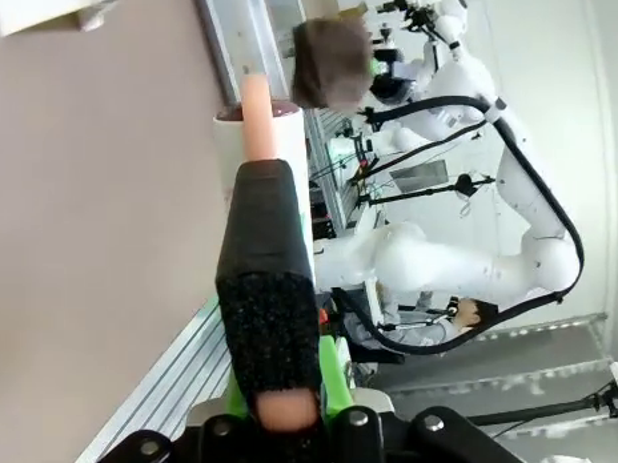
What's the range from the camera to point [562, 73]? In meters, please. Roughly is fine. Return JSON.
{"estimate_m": 3.4}
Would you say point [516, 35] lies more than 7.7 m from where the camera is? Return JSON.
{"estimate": false}
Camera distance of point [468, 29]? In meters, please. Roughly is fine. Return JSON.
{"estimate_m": 3.6}
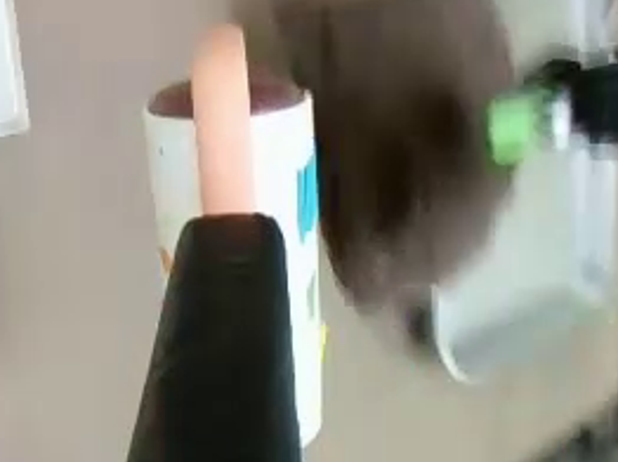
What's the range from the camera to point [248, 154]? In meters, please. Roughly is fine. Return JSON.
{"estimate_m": 0.2}
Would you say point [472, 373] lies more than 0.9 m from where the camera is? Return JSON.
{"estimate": false}
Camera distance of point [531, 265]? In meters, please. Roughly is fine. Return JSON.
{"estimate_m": 0.7}
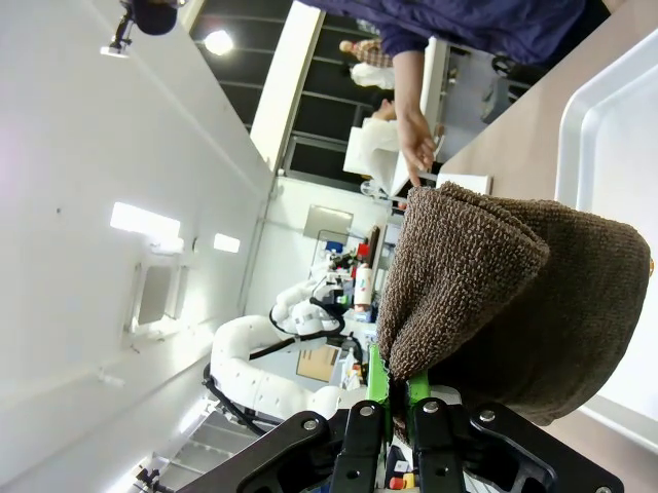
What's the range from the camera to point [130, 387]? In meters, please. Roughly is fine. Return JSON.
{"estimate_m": 2.7}
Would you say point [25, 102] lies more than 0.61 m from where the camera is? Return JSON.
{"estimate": true}
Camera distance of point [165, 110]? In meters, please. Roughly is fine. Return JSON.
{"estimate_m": 2.5}
